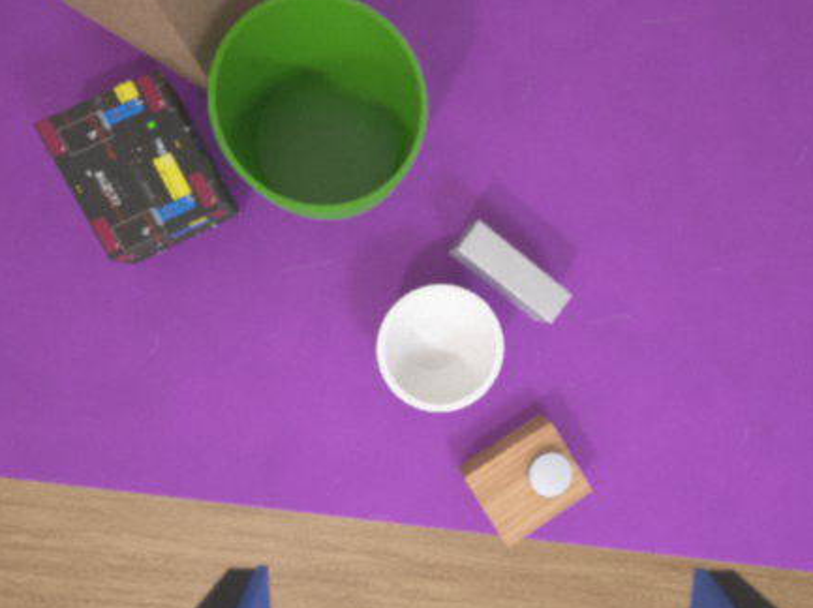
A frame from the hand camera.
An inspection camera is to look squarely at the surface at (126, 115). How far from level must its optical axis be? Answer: 90°
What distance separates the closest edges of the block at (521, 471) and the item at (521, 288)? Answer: 7 centimetres
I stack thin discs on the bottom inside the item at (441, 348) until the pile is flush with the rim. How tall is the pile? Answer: 4 centimetres
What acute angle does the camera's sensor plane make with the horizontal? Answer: 5°
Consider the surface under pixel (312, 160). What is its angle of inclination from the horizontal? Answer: 0°
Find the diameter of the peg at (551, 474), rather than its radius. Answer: 3 centimetres
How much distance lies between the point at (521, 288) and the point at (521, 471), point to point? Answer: 13 centimetres
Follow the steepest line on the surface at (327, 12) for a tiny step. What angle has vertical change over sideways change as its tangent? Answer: 89°
